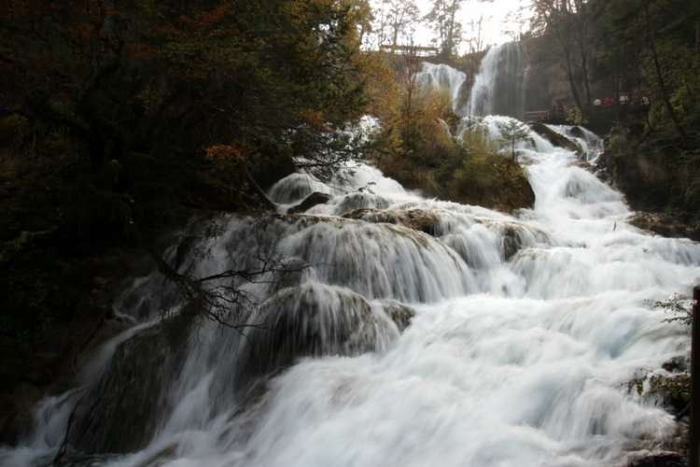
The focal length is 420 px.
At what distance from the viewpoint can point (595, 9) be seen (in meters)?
21.3

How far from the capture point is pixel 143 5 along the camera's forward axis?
6.62 metres

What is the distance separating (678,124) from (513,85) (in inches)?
814

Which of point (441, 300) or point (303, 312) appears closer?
point (303, 312)

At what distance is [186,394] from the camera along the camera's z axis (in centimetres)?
527

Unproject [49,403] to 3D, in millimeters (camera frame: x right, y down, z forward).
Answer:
(-3835, 2158, 5387)

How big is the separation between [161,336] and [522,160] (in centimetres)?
1448

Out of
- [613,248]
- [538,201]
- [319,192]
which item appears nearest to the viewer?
[613,248]

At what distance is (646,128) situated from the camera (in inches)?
540

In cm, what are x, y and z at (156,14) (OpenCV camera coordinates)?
(-307, -347, 671)

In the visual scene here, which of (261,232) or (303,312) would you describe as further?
(261,232)

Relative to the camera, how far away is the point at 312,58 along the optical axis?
7.99 metres

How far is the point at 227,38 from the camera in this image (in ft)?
22.3

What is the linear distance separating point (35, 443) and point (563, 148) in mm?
19045

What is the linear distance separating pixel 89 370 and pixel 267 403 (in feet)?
9.07

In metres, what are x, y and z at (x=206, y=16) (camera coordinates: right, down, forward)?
(-2.25, -3.40, 6.63)

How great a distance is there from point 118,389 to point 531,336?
510 centimetres

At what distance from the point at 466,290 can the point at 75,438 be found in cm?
595

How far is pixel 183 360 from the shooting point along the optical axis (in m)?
5.54

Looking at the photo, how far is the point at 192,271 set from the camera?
7195 millimetres

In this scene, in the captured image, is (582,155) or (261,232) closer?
(261,232)

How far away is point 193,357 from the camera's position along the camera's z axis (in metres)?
5.58

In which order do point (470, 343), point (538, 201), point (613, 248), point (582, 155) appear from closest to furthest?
1. point (470, 343)
2. point (613, 248)
3. point (538, 201)
4. point (582, 155)
